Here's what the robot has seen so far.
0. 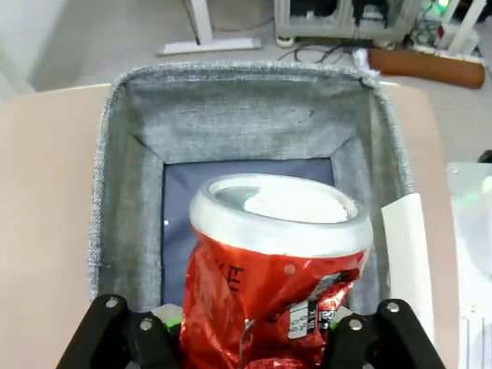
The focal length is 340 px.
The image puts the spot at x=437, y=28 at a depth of 1.696 metres.
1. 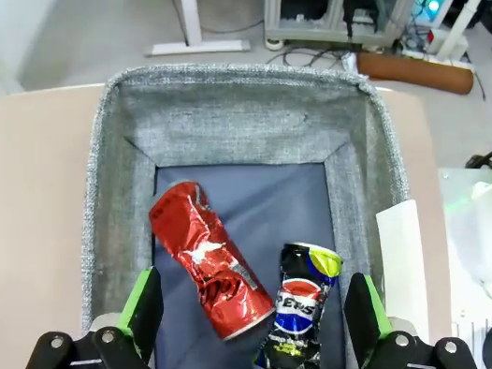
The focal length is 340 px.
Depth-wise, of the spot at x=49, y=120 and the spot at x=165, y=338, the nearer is the spot at x=165, y=338.
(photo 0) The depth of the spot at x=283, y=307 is 0.095 metres.
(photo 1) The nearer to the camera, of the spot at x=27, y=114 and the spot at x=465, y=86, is the spot at x=27, y=114.
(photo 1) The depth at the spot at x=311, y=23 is 1.799 metres.
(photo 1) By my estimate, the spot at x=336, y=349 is 0.265 metres from the camera.
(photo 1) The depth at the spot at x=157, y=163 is 0.315 metres.
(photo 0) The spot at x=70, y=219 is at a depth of 0.311 metres.
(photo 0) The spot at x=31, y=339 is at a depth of 0.258 metres.
